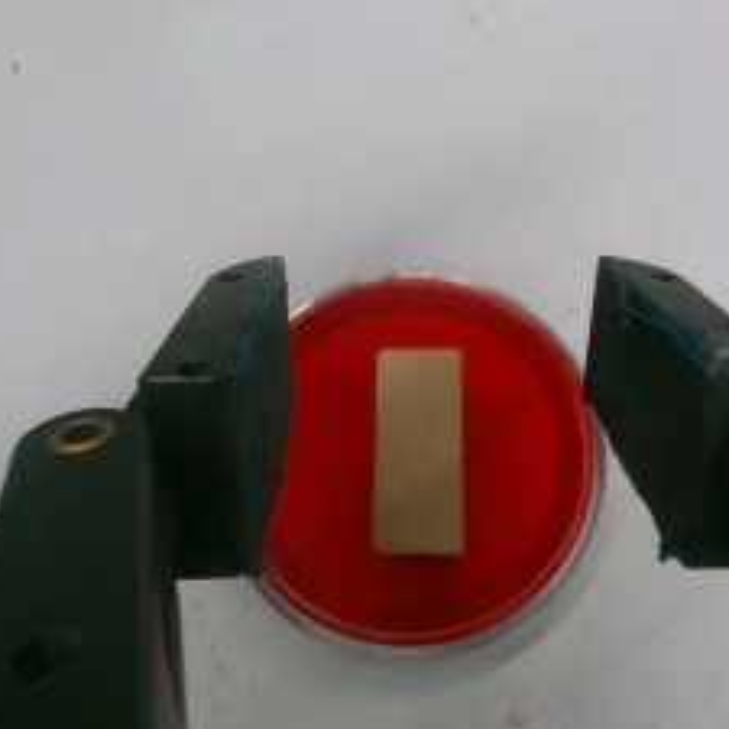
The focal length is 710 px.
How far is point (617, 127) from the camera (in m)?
0.180
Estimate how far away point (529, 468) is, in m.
0.143
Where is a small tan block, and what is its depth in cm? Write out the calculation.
Pixel: (419, 451)
Endpoints: (417, 348), (417, 555)
Size in pixels = 555 - 348 = 207 px
Actual size ~ 3.6 cm
Depth = focal length * actual size / size in pixels = 710 * 3.6 / 207 = 12.3 cm
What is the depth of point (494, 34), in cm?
19.1
